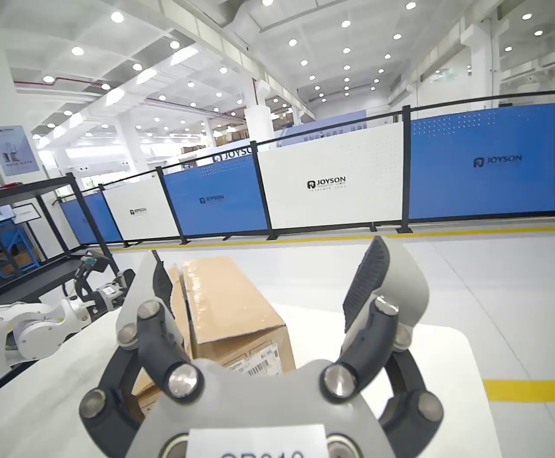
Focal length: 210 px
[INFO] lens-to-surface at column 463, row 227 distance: 1.94 meters
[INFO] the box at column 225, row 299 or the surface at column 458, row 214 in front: the box at column 225, row 299
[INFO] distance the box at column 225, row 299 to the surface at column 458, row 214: 2.54 meters
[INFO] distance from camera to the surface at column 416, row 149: 1.91 meters
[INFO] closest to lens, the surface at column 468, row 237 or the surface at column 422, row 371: the surface at column 422, row 371
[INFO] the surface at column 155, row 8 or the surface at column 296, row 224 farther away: the surface at column 155, row 8
